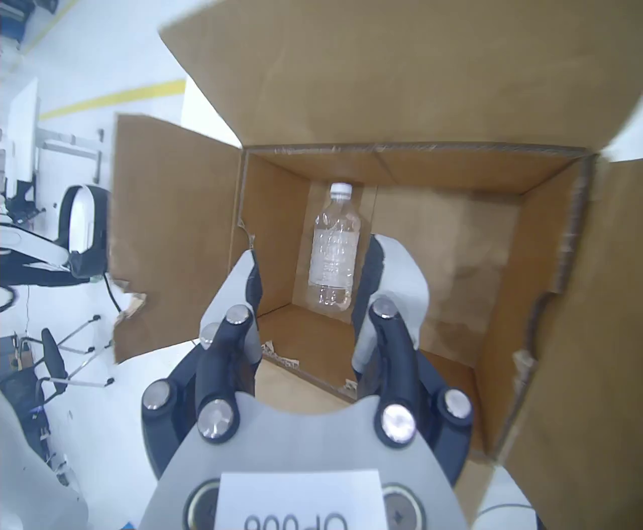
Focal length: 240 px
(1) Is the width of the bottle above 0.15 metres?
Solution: no
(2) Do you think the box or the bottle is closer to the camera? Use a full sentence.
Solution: Looking at the box and the bottle, what sits nearer the lens is the box.
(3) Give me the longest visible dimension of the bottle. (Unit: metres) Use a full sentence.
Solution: At its longest, the bottle measures roughly 0.179 metres.
